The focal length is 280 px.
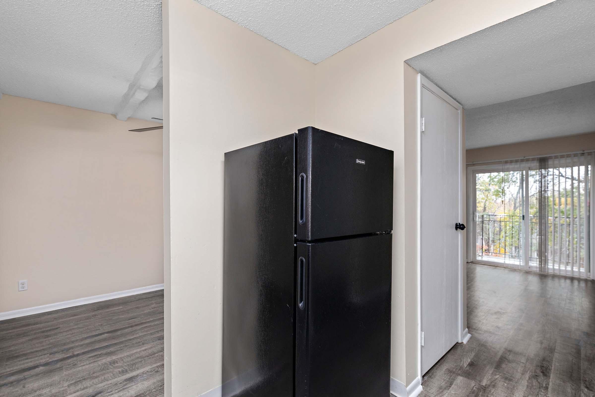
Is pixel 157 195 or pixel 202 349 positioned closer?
pixel 202 349

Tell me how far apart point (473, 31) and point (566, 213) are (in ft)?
16.9

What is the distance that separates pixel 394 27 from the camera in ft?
6.09

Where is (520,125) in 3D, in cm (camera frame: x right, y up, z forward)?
(340, 111, 425)

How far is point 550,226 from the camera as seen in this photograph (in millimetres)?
5070

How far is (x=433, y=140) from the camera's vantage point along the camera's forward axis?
211cm

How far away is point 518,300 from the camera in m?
3.60

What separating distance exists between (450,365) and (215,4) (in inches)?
118

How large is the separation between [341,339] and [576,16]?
6.47 ft

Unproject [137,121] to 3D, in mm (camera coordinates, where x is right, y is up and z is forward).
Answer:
(-2297, 1105, 4016)

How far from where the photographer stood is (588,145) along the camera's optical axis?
4.66m

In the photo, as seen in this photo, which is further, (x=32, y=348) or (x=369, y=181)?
(x=32, y=348)

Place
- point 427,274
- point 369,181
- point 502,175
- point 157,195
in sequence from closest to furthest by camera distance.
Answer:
point 369,181 < point 427,274 < point 157,195 < point 502,175

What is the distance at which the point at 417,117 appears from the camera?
1.93m

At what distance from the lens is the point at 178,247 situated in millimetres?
1596

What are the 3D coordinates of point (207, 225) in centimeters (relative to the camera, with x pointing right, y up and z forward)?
(-56, -17, 173)

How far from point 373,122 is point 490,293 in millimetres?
3423

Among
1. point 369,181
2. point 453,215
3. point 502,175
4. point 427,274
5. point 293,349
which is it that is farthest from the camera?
point 502,175

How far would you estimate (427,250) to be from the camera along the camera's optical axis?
201 cm

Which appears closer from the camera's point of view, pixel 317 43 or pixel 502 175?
pixel 317 43

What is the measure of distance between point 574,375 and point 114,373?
3347 mm

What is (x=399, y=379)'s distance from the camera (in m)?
1.79

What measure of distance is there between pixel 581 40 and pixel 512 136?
395 cm
